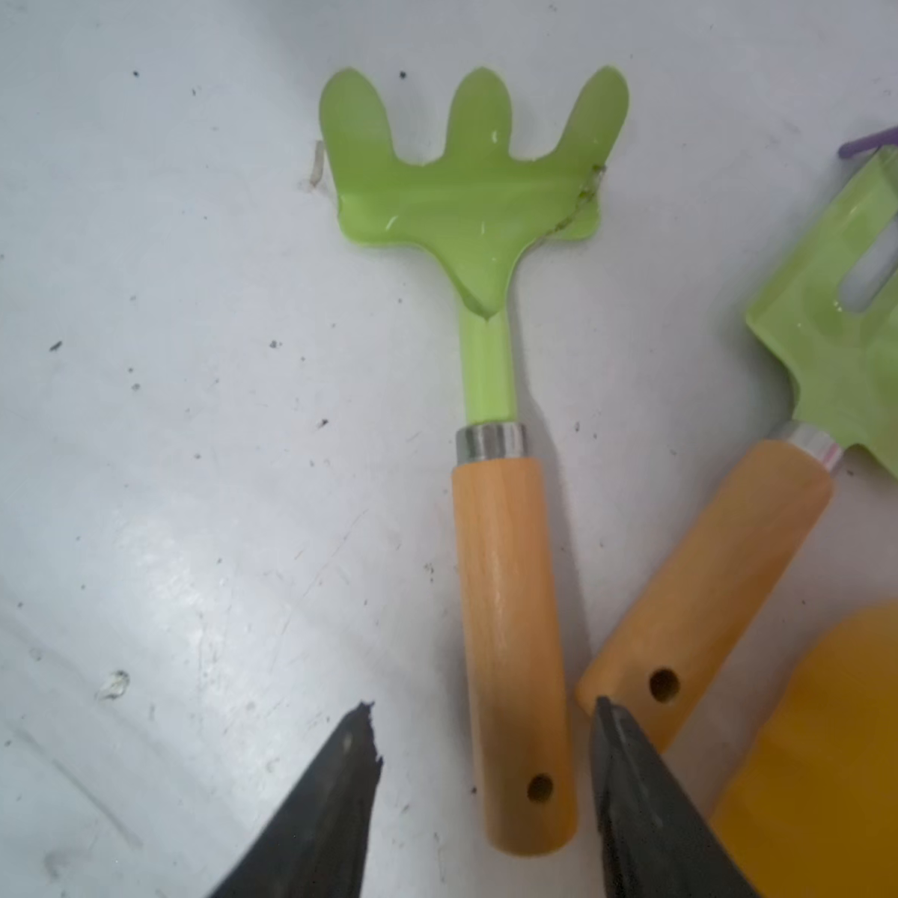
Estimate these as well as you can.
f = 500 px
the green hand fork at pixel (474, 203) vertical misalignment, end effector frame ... up: 82 mm
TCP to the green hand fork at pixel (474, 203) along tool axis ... 86 mm
